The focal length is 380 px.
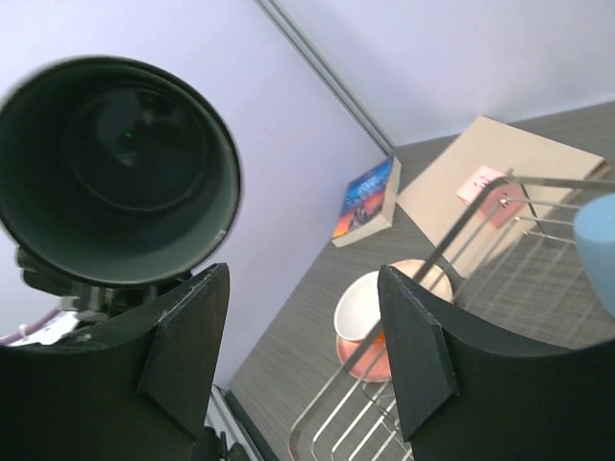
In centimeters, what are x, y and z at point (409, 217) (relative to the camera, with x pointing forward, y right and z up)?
(72.2, 19.3, 2.4)

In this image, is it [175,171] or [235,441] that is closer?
[175,171]

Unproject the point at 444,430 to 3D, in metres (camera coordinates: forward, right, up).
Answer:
(0.079, 0.029, -0.042)

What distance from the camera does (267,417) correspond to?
634 millimetres

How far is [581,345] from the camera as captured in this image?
0.372m

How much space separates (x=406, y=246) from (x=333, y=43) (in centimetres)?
48.0

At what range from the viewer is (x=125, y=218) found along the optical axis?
8.00 inches

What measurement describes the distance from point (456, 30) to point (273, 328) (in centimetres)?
66.3

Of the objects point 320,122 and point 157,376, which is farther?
point 320,122

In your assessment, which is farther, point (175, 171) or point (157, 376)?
point (175, 171)

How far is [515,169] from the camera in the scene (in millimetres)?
584

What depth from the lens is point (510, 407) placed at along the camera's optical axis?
55 millimetres

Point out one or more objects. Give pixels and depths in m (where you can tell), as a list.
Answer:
- small white bowl [360,307]: 0.577 m
- pink plate [357,365]

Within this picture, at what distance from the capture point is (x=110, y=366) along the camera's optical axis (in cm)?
6.2

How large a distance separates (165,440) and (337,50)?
2.878ft

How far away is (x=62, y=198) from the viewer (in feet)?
0.565

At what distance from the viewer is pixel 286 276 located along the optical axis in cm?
87.8

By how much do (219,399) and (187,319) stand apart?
2.508ft
